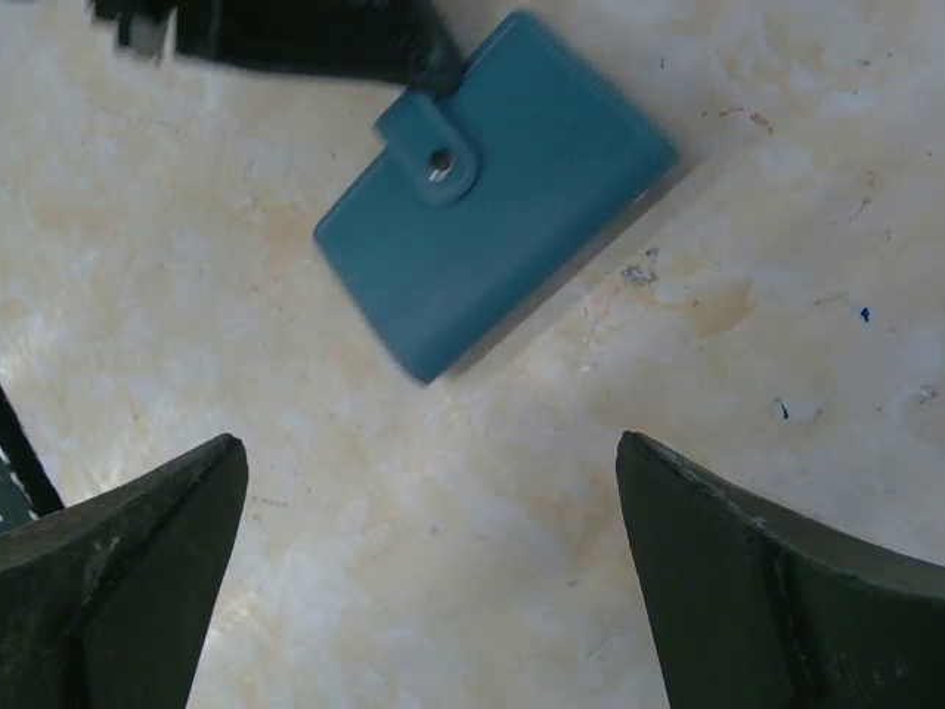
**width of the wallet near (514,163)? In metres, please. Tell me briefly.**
Close to 0.102 meters.

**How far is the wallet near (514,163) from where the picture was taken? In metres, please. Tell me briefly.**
Depth: 0.194 meters.

